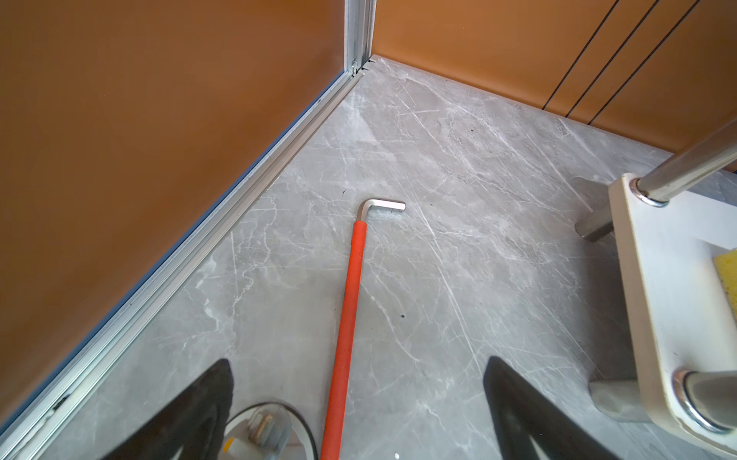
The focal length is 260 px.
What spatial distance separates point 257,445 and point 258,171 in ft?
0.815

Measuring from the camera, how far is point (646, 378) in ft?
0.514

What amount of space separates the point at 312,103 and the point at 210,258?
0.821 ft

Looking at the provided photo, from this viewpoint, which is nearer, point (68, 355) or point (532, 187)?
point (68, 355)

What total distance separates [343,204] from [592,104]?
0.429 meters

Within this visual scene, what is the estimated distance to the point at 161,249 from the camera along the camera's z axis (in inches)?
9.42

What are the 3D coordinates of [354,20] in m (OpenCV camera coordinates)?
(-0.010, -0.320, 0.428)

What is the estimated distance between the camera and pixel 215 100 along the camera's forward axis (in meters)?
0.241

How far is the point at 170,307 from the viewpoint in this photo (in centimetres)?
21.7

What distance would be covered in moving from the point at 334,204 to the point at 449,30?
0.352 m

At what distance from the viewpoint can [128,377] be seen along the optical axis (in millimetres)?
189

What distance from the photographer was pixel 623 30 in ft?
1.100

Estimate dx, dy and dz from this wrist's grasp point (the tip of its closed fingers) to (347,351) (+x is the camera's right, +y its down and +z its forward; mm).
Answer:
(-10, 39, 101)

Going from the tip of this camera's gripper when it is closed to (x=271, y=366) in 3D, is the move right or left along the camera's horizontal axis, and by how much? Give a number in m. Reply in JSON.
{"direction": "left", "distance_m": 0.068}

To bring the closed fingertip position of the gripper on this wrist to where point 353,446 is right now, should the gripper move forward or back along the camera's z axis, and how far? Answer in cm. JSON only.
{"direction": "forward", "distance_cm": 8.1}

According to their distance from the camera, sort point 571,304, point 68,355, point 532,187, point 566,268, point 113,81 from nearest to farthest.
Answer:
point 113,81
point 68,355
point 571,304
point 566,268
point 532,187

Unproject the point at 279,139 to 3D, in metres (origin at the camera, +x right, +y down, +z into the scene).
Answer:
(-0.106, -0.106, 0.338)

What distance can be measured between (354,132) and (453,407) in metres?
0.298

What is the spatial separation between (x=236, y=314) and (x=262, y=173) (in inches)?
5.99

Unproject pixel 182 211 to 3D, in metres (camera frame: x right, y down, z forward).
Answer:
(-0.173, -0.014, 0.251)

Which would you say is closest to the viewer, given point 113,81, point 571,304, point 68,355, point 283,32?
point 113,81

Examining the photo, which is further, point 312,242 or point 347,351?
point 312,242

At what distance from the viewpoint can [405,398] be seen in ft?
0.633

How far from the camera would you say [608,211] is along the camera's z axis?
0.251 metres

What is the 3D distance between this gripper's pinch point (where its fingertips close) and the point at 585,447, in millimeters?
63

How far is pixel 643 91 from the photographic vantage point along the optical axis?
0.367m

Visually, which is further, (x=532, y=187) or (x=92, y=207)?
(x=532, y=187)
